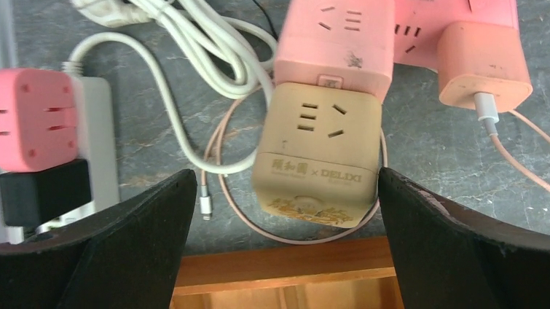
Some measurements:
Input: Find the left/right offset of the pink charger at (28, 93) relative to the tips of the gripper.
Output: left: 158 millimeters
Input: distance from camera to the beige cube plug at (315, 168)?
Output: approximately 138 millimeters
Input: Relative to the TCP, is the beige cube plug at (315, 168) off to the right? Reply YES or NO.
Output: YES
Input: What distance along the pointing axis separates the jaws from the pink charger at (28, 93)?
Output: approximately 62 millimeters
